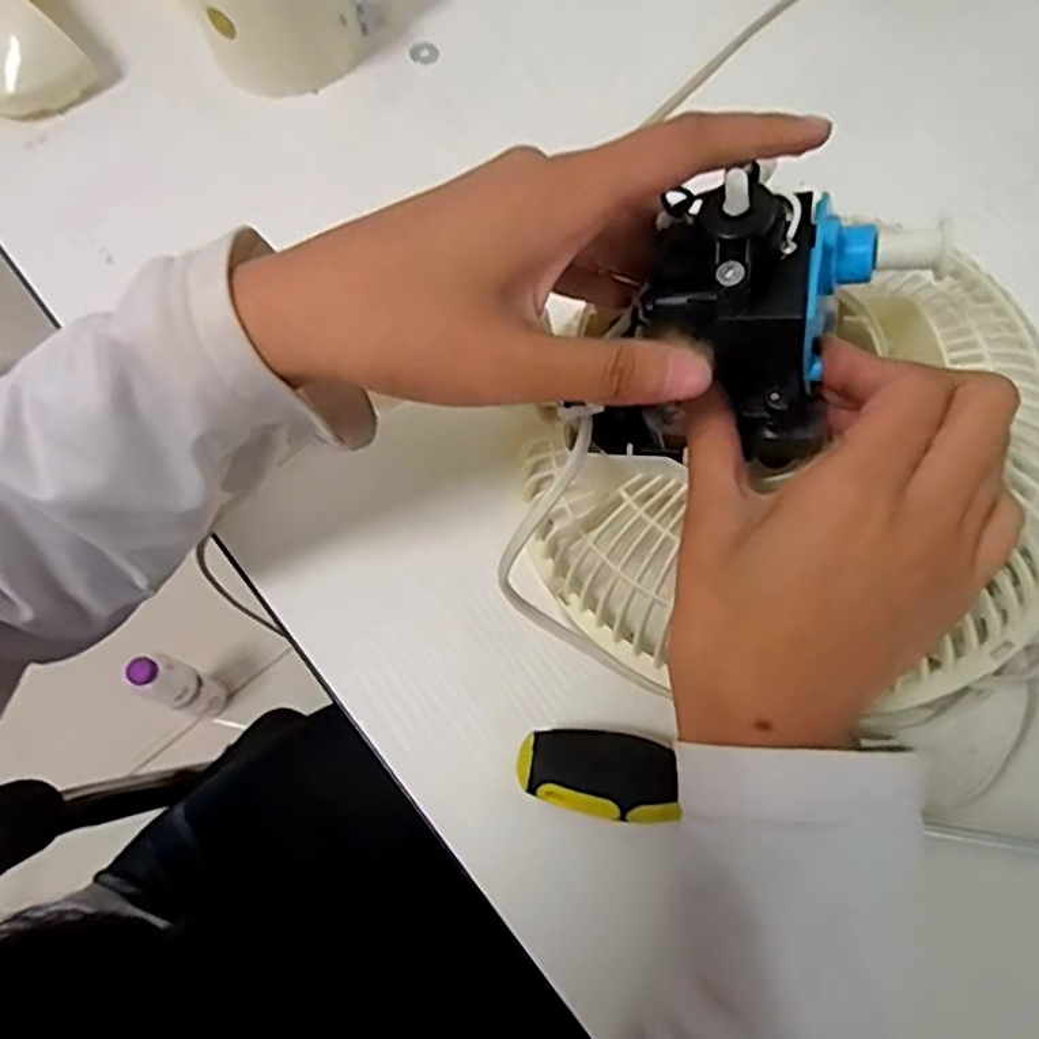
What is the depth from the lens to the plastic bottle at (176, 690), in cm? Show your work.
Edges: (126, 663), (224, 708)
True span across the line of sight ≈ 13.5 cm
Span in the image = √((224 − 126)² + (708 − 663)²) = 108 px
Focal length ≈ 770 px
Distance = focal length × true span / span in the image = 770 × 13.5 / 108 = 96.2 cm
